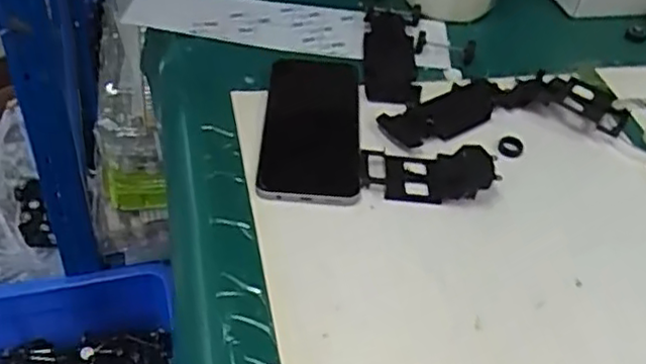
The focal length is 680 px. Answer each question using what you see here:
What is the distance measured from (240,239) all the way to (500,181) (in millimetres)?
191

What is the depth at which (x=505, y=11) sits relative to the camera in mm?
685

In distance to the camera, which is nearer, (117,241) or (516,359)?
(516,359)

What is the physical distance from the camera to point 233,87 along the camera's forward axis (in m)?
0.565

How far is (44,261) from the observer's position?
1068 millimetres

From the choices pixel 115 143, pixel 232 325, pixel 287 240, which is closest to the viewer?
pixel 232 325

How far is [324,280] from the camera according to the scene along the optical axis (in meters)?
0.433

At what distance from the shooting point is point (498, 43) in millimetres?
635

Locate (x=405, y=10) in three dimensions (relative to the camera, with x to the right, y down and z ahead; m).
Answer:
(0.080, -0.166, 0.660)

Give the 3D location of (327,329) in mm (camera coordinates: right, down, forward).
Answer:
(3, 88, 407)

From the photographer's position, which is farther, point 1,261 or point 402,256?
point 1,261

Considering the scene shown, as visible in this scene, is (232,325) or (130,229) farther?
(130,229)

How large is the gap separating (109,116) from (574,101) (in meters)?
0.545

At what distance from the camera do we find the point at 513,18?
67.9 centimetres

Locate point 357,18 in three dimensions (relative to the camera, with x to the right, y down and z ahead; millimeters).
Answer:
(33, -156, 651)

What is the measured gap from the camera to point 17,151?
1227mm

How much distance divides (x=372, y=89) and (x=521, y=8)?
219 millimetres

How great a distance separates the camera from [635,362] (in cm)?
40.9

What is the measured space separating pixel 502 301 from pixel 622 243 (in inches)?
4.37

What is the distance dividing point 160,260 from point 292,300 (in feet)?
2.093

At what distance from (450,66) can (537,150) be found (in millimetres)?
119

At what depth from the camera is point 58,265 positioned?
107.6 centimetres

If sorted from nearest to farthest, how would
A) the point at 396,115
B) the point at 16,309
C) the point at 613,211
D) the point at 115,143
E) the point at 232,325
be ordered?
1. the point at 232,325
2. the point at 613,211
3. the point at 396,115
4. the point at 115,143
5. the point at 16,309
